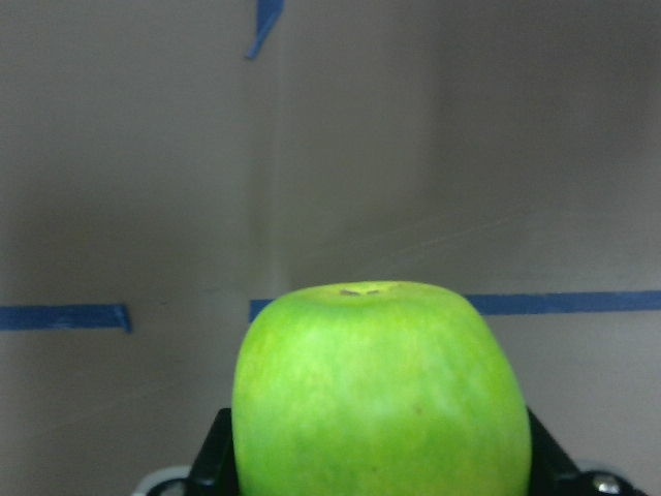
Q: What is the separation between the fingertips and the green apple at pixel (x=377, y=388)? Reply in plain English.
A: The separation between the fingertips and the green apple at pixel (x=377, y=388) measures 3.3 cm.
